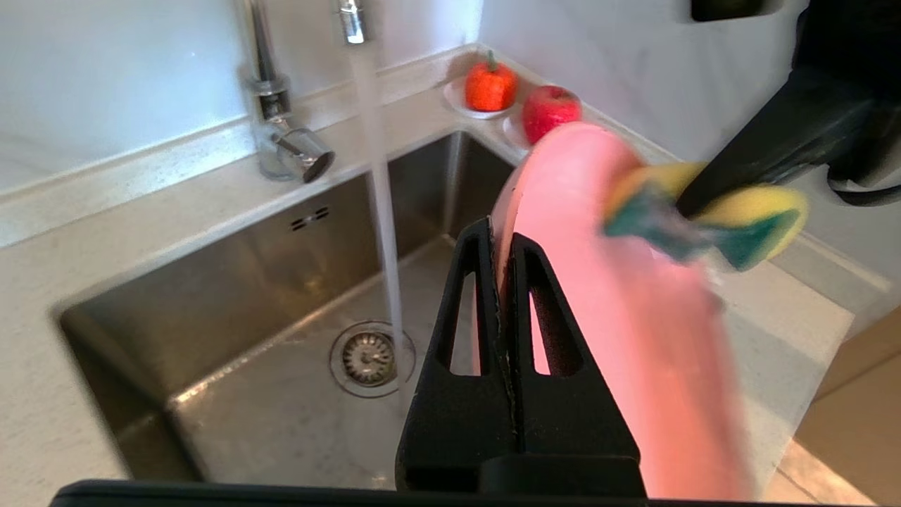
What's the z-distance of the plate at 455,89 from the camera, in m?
0.698 metres

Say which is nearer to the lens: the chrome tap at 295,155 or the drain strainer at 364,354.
the chrome tap

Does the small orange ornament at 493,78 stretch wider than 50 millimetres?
yes

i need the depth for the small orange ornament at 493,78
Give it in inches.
25.2 inches

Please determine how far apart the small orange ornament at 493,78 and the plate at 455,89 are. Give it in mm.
79 millimetres

